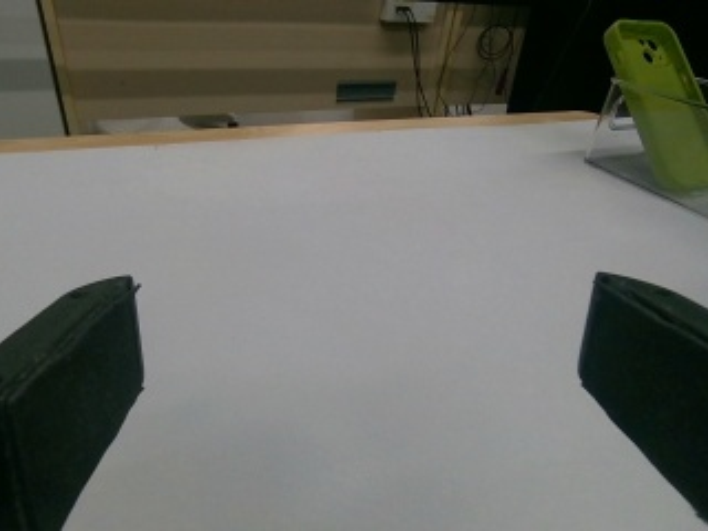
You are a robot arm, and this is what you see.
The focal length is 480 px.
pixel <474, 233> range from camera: 0.317 metres
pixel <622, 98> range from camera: 0.416 metres
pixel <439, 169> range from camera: 0.407 metres
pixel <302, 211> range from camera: 0.318 metres
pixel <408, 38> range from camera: 1.528 metres
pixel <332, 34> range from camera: 1.423 metres
